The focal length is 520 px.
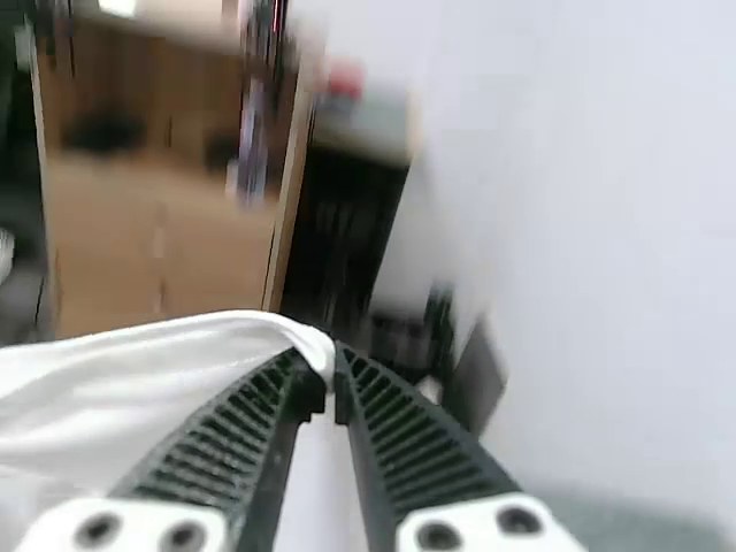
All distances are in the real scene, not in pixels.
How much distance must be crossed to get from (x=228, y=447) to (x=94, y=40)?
3.834ft

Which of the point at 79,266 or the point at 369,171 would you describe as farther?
the point at 369,171

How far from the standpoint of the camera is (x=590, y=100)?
101.5 cm

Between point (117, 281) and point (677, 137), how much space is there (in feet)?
3.772

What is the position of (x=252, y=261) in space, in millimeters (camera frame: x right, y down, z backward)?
(-251, -19, -1199)

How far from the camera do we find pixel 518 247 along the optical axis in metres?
1.180

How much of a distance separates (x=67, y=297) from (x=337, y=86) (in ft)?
3.097

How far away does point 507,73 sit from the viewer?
136.9 cm

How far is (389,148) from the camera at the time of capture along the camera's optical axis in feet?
4.629

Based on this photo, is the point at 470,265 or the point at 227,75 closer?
the point at 227,75

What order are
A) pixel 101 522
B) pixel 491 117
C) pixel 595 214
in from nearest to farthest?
pixel 101 522, pixel 595 214, pixel 491 117

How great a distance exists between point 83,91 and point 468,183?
0.983 m

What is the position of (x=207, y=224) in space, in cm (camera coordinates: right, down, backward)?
(-34.0, -9.9, -115.5)

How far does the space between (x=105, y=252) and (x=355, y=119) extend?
742 millimetres

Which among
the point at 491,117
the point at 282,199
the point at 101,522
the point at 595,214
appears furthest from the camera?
the point at 491,117

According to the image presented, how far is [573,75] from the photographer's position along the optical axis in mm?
1095

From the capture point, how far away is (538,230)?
1108mm

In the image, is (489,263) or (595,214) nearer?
(595,214)

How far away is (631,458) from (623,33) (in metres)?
0.729

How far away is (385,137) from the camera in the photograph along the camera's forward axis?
4.717ft

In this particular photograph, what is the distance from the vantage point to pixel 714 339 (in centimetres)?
63.8

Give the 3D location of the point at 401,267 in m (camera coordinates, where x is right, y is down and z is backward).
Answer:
(0.138, -0.008, -1.788)

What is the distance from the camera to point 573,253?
968 millimetres
